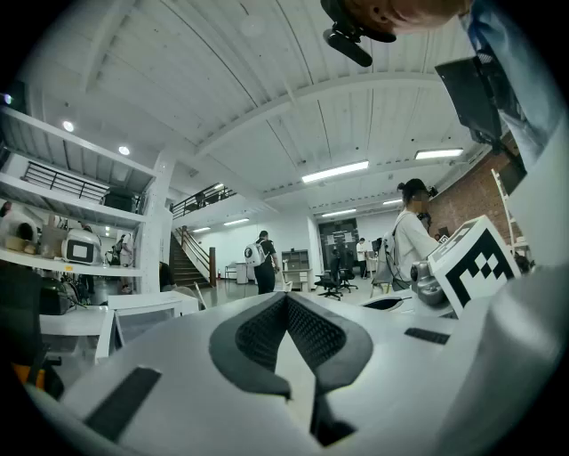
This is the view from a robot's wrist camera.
- How far into the scene is the surface at (307, 175), counting from the camera?
A: 2.24 meters
B: 1.51 meters
- A
- In this picture, how far from the camera is the surface at (276, 210)?
A: 4.29 meters
B: 2.16 meters
- A
- Find the depth of the surface at (269, 214).
A: 2.34 meters
B: 0.60 meters
C: 4.60 meters
D: 1.19 meters
- C
- Based on this photo, what's the distance between the surface at (269, 214) and the surface at (276, 210)?
A: 0.07 meters
B: 0.42 meters
C: 0.13 meters
D: 0.23 meters
- B
- What is the distance between the camera and the surface at (353, 148)?
A: 0.35 meters
B: 2.06 meters
C: 0.63 meters
D: 1.14 meters
- B
